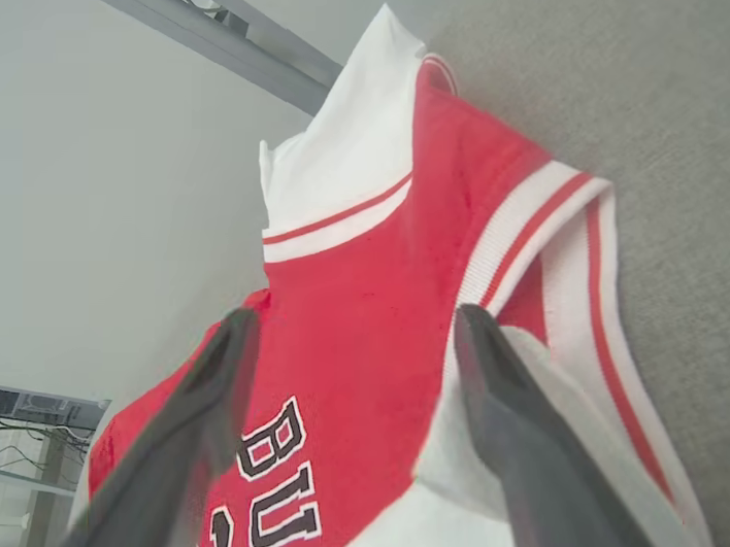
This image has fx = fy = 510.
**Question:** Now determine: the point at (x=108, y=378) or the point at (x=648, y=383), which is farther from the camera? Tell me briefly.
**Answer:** Probably the point at (x=108, y=378).

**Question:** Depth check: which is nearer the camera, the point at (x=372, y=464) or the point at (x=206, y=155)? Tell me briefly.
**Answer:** Looks like the point at (x=372, y=464).

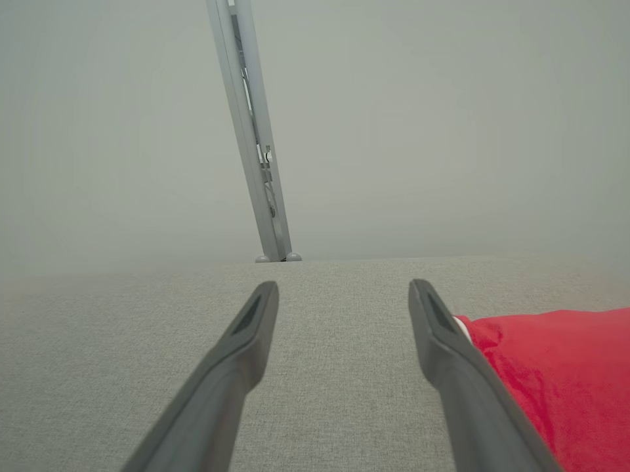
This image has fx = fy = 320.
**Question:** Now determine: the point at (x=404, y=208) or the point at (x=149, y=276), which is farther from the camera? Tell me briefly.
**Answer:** Probably the point at (x=404, y=208).

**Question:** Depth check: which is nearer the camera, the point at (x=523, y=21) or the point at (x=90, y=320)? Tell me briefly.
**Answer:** Looks like the point at (x=90, y=320).

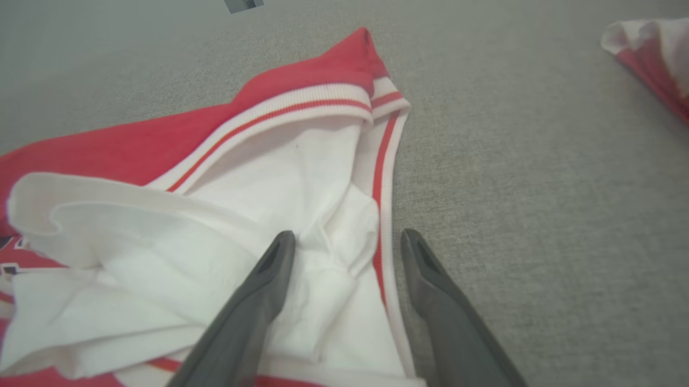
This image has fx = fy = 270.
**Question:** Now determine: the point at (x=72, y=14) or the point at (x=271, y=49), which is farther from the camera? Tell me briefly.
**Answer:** Probably the point at (x=72, y=14).

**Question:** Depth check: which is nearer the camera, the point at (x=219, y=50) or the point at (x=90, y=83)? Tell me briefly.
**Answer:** Looks like the point at (x=219, y=50).

